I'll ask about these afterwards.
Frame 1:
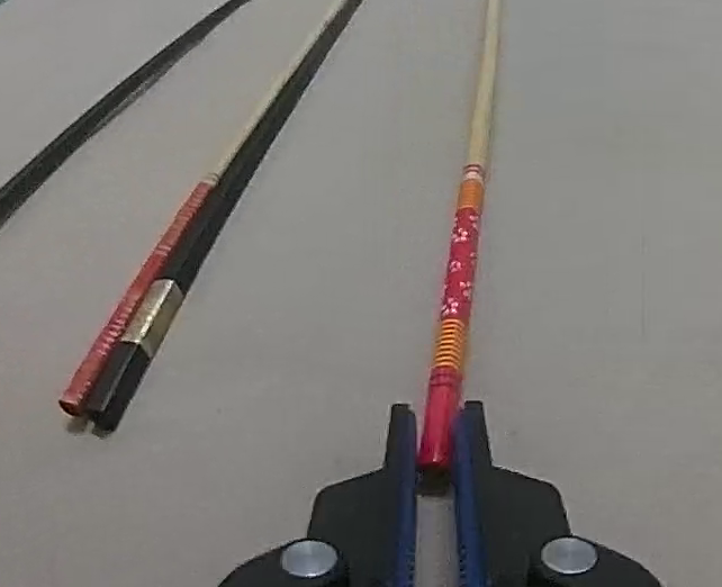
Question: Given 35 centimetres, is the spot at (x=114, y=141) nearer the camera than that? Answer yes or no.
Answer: Yes

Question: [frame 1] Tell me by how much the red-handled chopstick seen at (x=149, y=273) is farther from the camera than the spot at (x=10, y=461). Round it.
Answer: 3 centimetres

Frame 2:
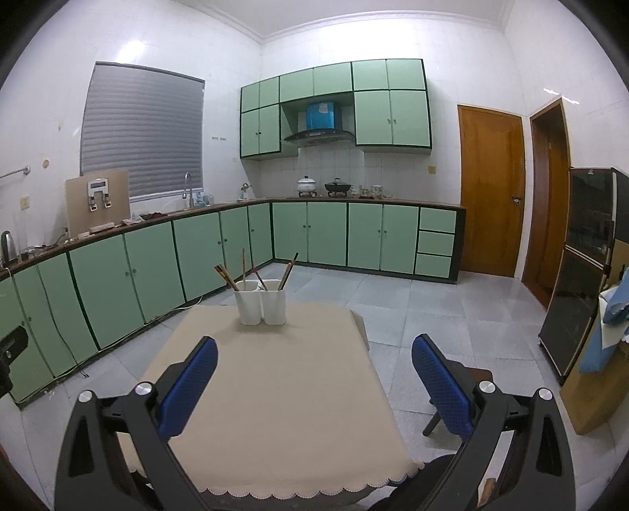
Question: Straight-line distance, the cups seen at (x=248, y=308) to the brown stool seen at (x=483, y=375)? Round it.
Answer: 95 centimetres

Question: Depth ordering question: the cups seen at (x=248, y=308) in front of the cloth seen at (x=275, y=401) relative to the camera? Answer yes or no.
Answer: No

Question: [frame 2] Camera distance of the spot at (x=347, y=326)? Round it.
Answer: 71 centimetres

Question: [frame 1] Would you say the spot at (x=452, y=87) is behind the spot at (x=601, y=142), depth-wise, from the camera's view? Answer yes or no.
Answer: Yes

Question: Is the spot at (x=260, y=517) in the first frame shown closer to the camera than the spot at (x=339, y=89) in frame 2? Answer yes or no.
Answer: Yes

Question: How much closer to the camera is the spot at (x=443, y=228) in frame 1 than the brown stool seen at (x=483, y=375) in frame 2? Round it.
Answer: 57 centimetres

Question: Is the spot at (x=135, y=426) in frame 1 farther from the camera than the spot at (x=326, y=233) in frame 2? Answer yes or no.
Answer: No

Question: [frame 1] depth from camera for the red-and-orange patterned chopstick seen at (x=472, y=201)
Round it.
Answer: 17 centimetres

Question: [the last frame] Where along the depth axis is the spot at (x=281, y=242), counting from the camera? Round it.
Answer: 289 centimetres

